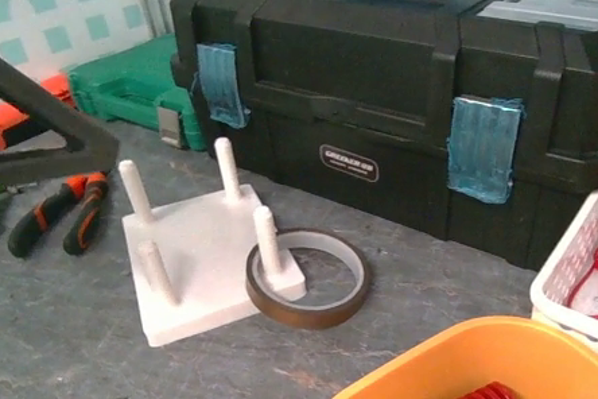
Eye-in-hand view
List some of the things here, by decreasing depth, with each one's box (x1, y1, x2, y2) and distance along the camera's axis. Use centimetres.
- green plastic case: [67, 35, 206, 151], 65.3 cm
- white peg stand: [120, 139, 307, 348], 42.3 cm
- brown tape roll: [245, 228, 372, 329], 36.5 cm

